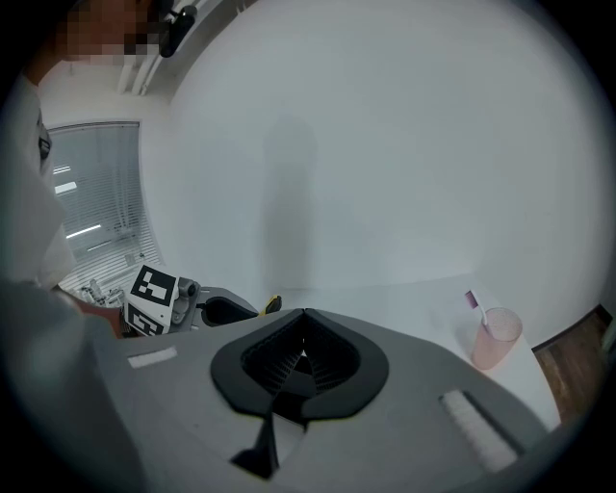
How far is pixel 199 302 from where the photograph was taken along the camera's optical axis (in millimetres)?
182

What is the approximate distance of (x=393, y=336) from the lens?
0.218ft

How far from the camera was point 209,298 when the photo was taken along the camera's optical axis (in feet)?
0.645

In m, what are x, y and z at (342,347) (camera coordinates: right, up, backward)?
(0.018, -0.055, -0.068)

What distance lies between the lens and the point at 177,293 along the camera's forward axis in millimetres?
156

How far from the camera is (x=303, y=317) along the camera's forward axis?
3.76 inches

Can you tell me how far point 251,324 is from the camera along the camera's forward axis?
80mm

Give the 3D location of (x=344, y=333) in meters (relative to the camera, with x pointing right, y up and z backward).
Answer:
(0.019, -0.048, -0.070)

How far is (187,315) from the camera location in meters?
0.158

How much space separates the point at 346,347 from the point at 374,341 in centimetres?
1.5

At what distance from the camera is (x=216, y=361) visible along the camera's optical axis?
0.053m

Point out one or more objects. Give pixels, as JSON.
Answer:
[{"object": "toothbrush", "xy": [472, 303]}]
